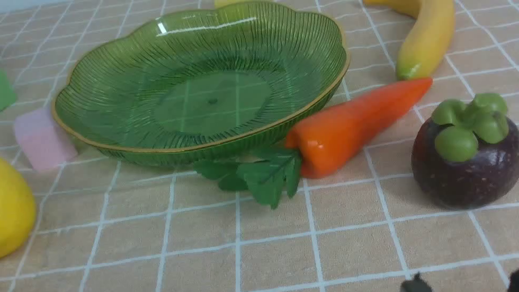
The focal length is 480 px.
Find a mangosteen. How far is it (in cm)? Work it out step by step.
Position in the image: (468, 147)
Endpoints: (457, 100), (476, 207)
Size in the image = √((476 − 457)² + (207 − 100)²) = 109 px
Physical size ≈ 6.5 cm
Distance = focal length × physical size / size in the image = 480 × 6.5 / 109 = 28.6 cm
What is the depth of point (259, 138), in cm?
33.2
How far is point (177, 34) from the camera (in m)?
0.493
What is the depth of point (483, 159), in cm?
26.8
